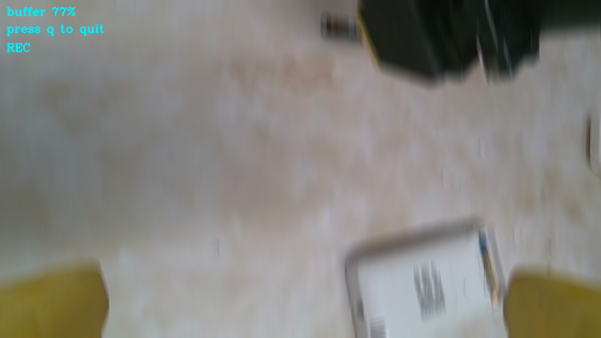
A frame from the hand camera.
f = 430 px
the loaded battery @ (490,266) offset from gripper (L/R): 5.1in right
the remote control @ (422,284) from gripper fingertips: 7.4in
